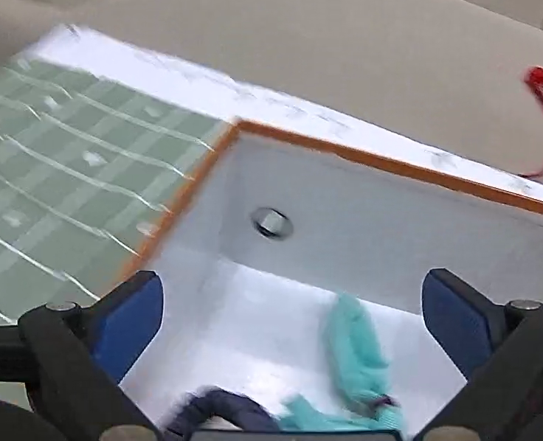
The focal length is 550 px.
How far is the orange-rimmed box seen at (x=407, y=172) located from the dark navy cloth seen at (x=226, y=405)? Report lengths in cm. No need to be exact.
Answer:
approximately 16 cm
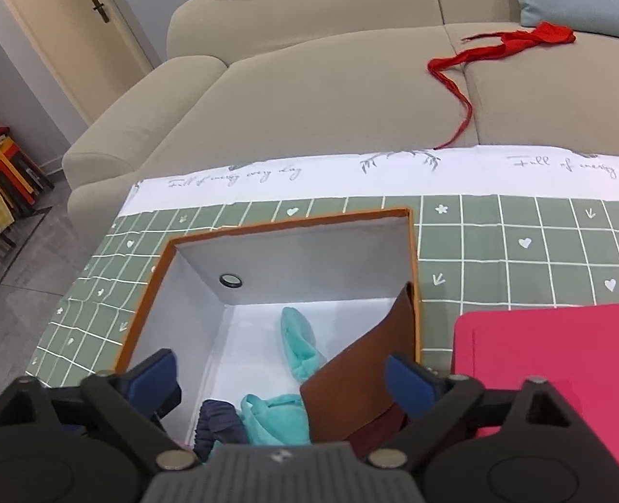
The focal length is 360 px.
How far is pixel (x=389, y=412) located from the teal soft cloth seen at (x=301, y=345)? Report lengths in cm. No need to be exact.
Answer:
approximately 12 cm
